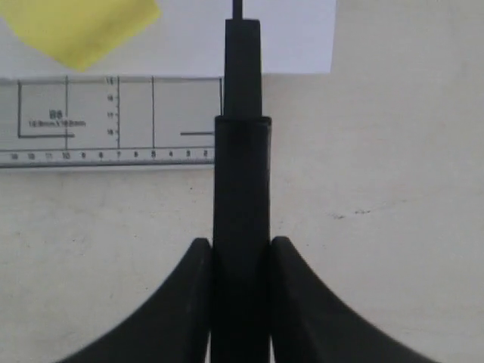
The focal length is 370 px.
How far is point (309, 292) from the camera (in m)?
0.082
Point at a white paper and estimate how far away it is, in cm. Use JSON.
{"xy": [184, 44], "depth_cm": 20.6}
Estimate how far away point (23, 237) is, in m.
0.245
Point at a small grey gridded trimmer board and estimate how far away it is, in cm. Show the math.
Location: (108, 121)
Endpoints: (111, 77), (111, 166)
Size in the image = 166 - 77 = 89 px
Actual size: about 5.0 cm
Depth = focal length * actual size / size in the image = 370 * 5.0 / 89 = 20.8 cm
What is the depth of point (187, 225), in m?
0.240
